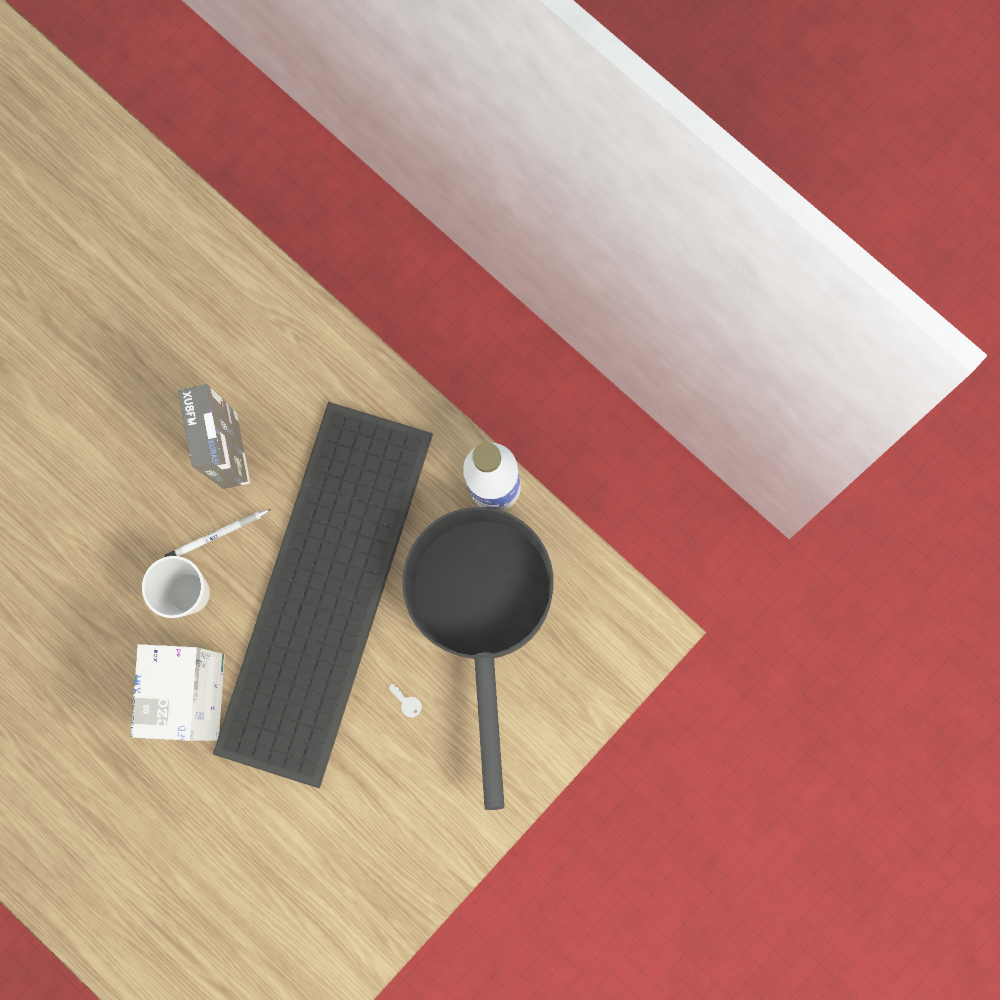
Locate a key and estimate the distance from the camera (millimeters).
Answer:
(407, 702), 2094 millimeters

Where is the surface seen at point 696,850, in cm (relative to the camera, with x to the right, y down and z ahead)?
(30.1, 53.7, 276.2)

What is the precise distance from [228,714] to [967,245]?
4.827 ft

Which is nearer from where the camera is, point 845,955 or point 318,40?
point 318,40

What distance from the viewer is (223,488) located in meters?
2.134

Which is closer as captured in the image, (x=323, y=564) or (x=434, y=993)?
(x=323, y=564)

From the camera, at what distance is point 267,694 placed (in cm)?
209.0

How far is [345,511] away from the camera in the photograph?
211.2cm

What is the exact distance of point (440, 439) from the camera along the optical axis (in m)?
2.137

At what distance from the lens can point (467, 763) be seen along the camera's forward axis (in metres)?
2.085

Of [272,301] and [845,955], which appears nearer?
[272,301]

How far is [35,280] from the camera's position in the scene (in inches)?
85.88

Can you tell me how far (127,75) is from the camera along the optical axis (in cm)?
296.3

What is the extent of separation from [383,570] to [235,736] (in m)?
0.257

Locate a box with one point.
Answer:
[177, 693]

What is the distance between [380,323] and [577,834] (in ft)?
2.837

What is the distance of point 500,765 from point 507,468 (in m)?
0.325

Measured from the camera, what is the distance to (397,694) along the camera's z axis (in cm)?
209.6

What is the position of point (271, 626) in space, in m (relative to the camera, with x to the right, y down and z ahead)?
(-0.266, 0.148, 2.101)
